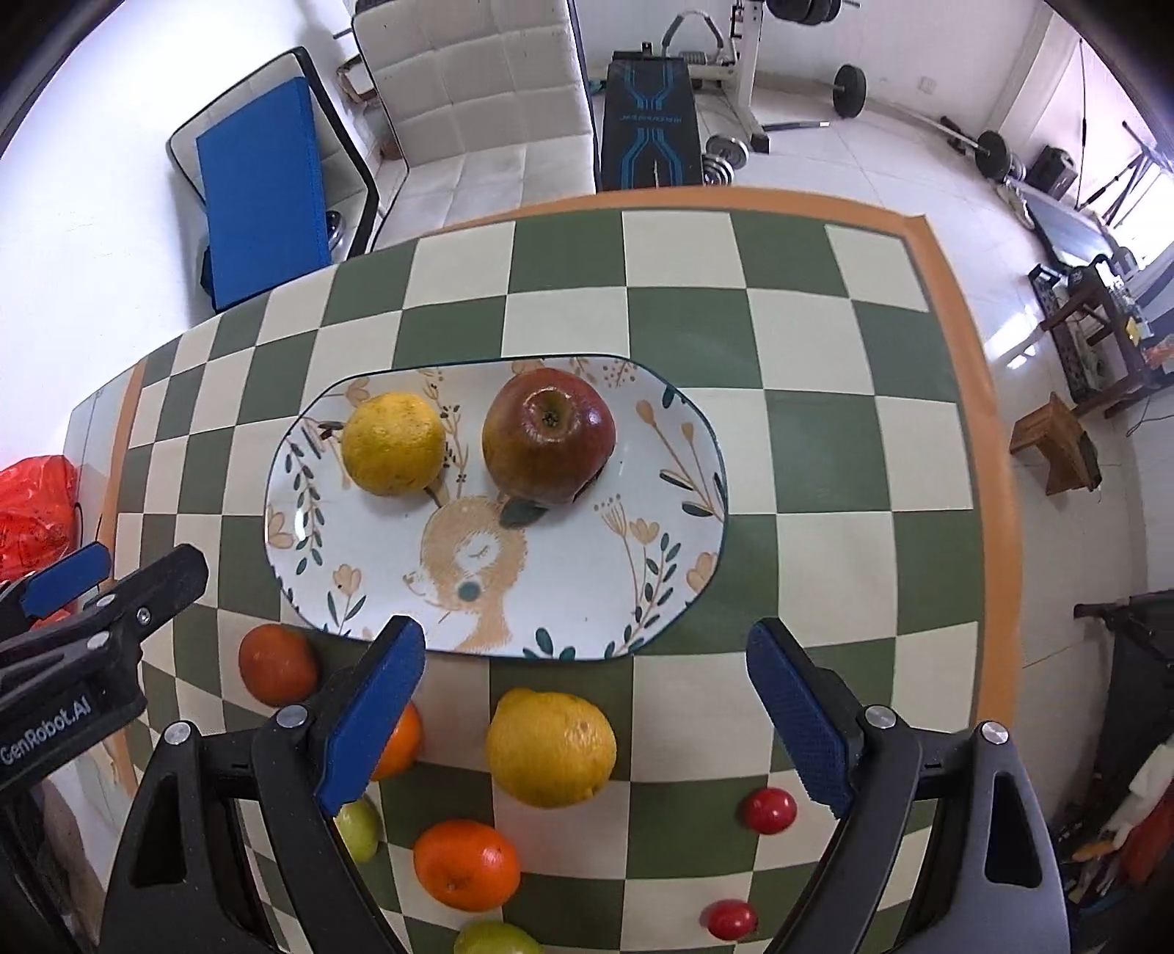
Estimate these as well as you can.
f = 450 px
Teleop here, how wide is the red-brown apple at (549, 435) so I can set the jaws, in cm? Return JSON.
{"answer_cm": 5.7}

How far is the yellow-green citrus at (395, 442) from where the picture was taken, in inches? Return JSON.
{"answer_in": 8.0}

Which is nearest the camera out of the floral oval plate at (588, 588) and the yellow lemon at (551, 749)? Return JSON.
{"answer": "yellow lemon"}

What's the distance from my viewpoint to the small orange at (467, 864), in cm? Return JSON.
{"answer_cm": 17.2}

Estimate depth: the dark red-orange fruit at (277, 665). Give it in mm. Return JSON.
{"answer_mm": 201}

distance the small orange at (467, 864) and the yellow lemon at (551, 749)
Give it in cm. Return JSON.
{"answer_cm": 9.7}

